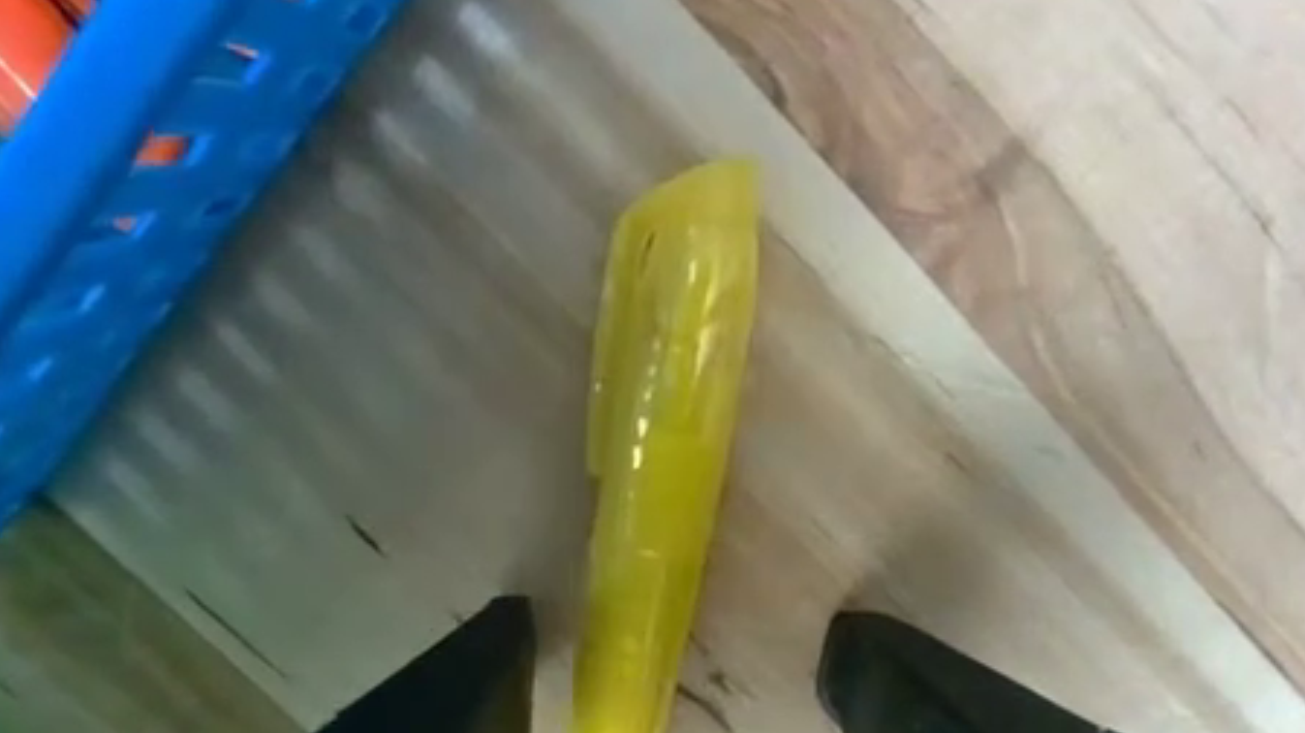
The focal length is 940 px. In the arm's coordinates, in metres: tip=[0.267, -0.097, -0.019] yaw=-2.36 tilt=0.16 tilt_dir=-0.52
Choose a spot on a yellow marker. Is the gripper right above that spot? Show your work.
Yellow marker: pixel (649, 539)
Where the gripper would land: (712, 646)
Offset right in the image: about -0.007 m
Offset up in the image: about 0.016 m
Image right, in the arm's axes = (cos(yaw), sin(yaw)) = (cos(-2.36), sin(-2.36)) = (-0.710, -0.704)
Image up, in the arm's axes = (-sin(yaw), cos(yaw)) = (0.704, -0.710)
Move = offset right * image right + offset up * image up = -0.007 * (-0.710, -0.704) + 0.016 * (0.704, -0.710) = (0.016, -0.006) m
Goal = tip + move = (0.267, -0.097) + (0.016, -0.006) = (0.283, -0.103) m
Distance to move = sqrt(0.016^2 + (-0.006)^2) = 0.017 m
Lined up (within 0.02 m)? 0.017 < 0.02, so yes
